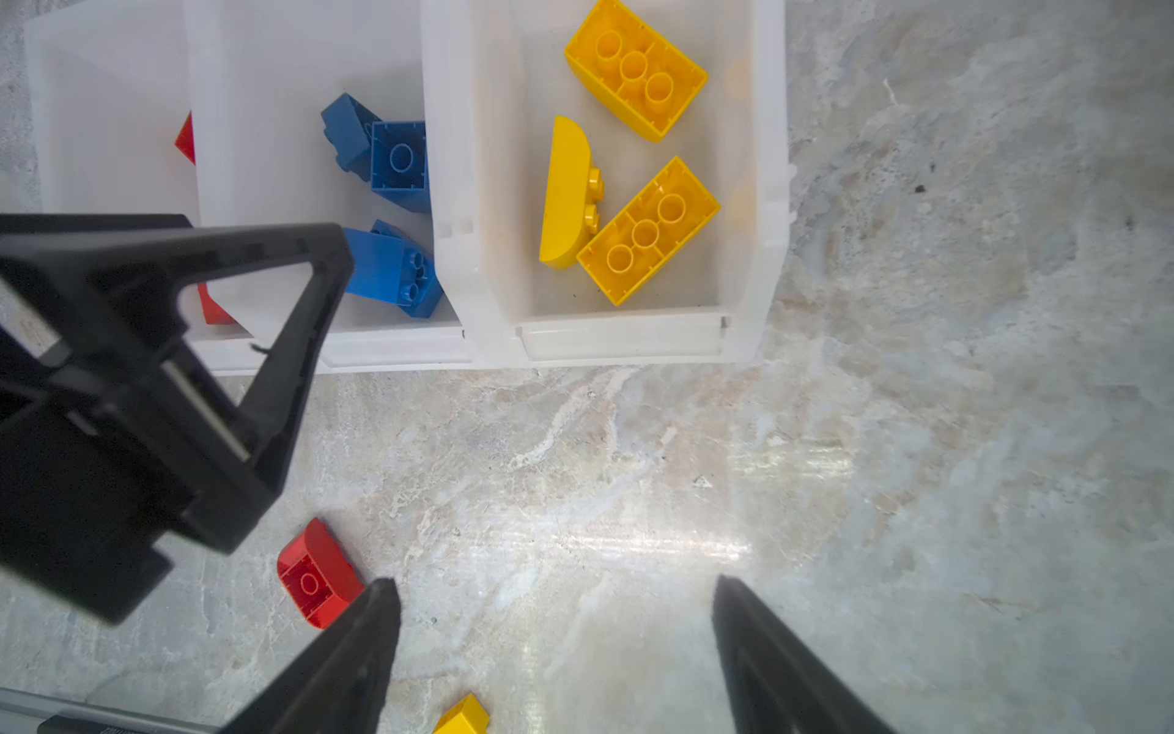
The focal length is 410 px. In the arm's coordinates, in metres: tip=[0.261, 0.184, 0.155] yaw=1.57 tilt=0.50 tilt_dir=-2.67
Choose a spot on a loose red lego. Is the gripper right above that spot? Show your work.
Loose red lego: pixel (317, 582)
Going straight down, the gripper lands at: (628, 456)
Error right in the image ≈ -0.196 m
Error up in the image ≈ -0.084 m
Image right, in the arm's axes = (cos(yaw), sin(yaw)) = (cos(1.57), sin(1.57)) = (0.001, 1.000)
Image up, in the arm's axes = (-sin(yaw), cos(yaw)) = (-1.000, 0.001)
Move = error right × image right + error up × image up = -0.196 × (0.001, 1.000) + (-0.084) × (-1.000, 0.001) = (0.084, -0.196) m
New position = tip + move = (0.261, 0.184) + (0.084, -0.196) = (0.345, -0.012) m
Distance to move = √(0.084² + (-0.196)²) = 0.213 m
Lined up (within 0.02 m)? 0.213 ≥ 0.02, so no
